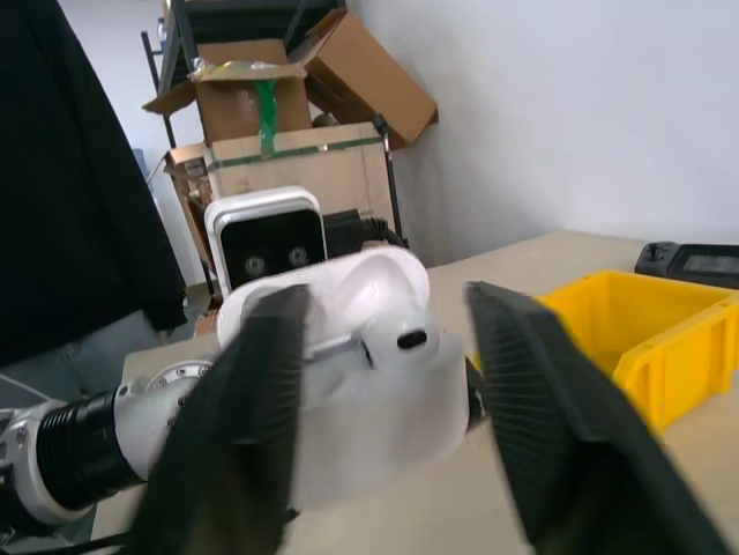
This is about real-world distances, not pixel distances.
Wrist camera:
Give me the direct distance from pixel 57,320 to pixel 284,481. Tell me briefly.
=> Somewhere around 920 millimetres.
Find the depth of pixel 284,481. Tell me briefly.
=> 74 millimetres, roughly.
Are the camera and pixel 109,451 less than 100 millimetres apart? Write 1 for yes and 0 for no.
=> 0
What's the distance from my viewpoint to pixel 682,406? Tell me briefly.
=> About 335 millimetres.
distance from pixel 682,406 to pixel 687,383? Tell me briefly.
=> Estimated: 20 millimetres.
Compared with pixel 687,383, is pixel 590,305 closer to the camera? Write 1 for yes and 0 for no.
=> 0
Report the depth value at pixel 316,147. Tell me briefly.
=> Around 1065 millimetres.
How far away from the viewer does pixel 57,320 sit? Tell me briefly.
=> 816 millimetres, roughly.
